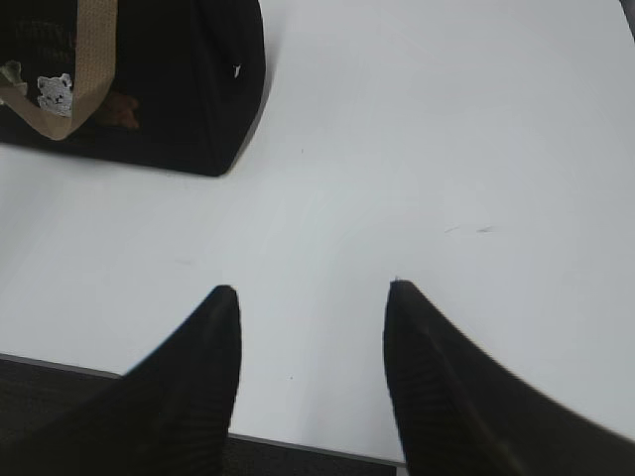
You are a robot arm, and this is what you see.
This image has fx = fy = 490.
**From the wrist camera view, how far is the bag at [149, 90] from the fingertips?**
29.7 cm

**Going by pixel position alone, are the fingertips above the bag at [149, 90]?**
no

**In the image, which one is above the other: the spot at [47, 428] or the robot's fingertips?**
the robot's fingertips

